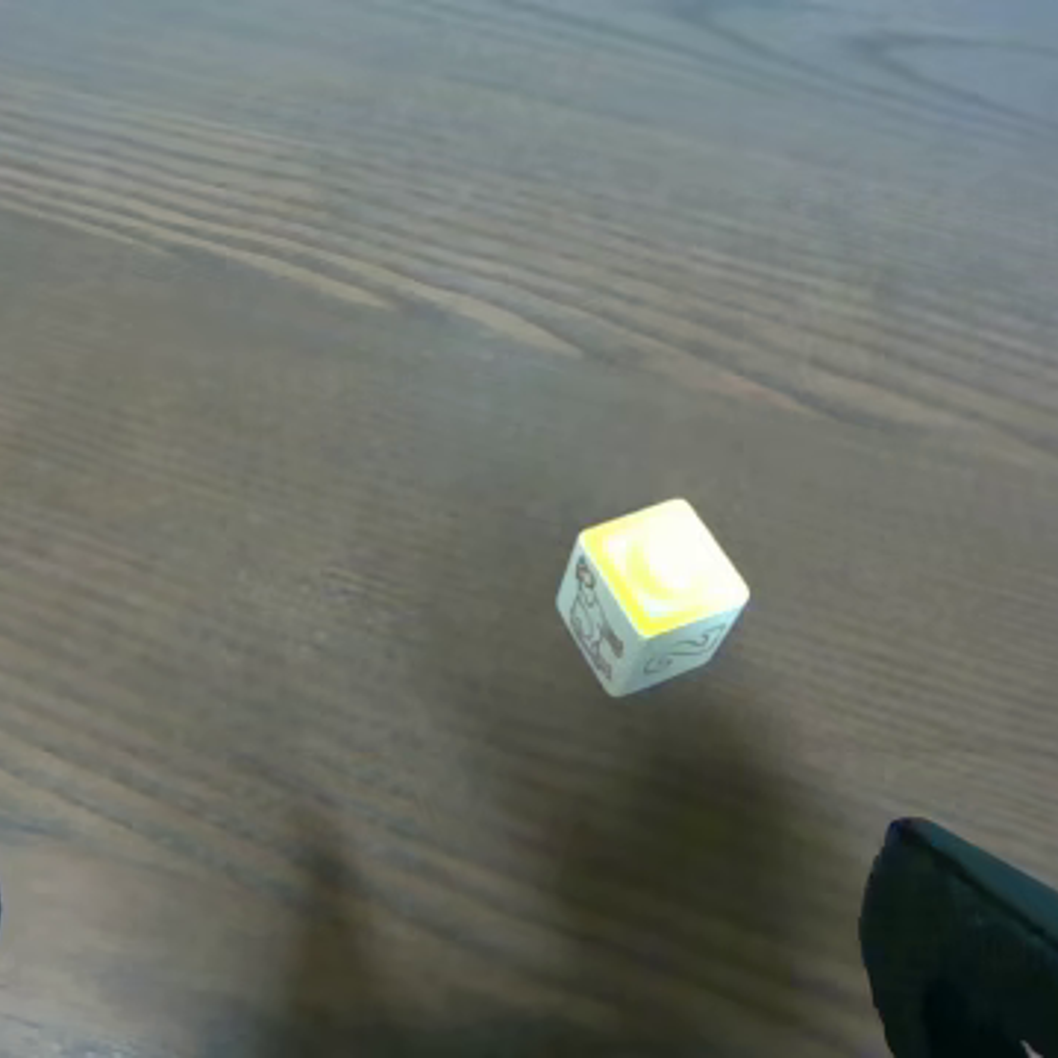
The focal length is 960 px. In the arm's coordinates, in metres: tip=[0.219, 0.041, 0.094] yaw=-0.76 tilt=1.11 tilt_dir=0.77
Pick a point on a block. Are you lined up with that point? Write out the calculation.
Block: pixel (653, 592)
Where the gripper would land if it went straight down: (371, 1047)
Error right in the image ≈ 0.057 m
Error up in the image ≈ 0.085 m
Image right, in the arm's axes = (cos(yaw), sin(yaw)) = (cos(-0.76), sin(-0.76)) = (0.725, -0.689)
Image up, in the arm's axes = (-sin(yaw), cos(yaw)) = (0.689, 0.725)
Move = error right × image right + error up × image up = 0.057 × (0.725, -0.689) + 0.085 × (0.689, 0.725) = (0.100, 0.022) m
Target = tip + move = (0.219, 0.041) + (0.100, 0.022) = (0.319, 0.063) m
Length of the move = √(0.100² + 0.022²) = 0.102 m
Lined up (within 0.02 m)? 0.102 ≥ 0.02, so no
